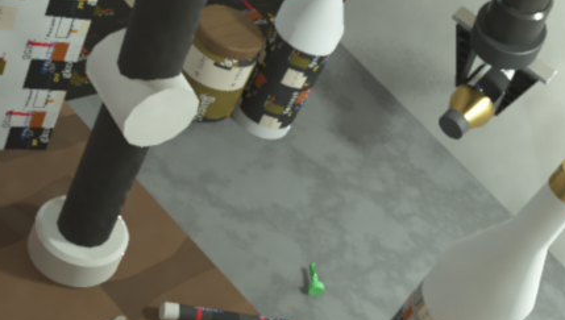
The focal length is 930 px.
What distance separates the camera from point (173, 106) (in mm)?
644

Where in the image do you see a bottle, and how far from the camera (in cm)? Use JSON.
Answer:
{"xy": [474, 100], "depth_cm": 93.5}

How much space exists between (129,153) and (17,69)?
153 millimetres

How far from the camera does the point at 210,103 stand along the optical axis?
0.94 meters

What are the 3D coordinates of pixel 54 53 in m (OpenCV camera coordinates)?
(-0.185, -0.087, 0.767)

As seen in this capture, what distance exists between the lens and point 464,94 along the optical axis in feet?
3.09

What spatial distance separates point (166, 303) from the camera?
76.3 centimetres

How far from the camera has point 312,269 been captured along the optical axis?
86.7 centimetres

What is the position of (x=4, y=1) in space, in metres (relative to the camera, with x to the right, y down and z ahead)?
(-0.208, -0.119, 0.713)

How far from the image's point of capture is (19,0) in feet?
2.35

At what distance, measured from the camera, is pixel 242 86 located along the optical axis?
0.95m

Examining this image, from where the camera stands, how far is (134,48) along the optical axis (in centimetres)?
61.7
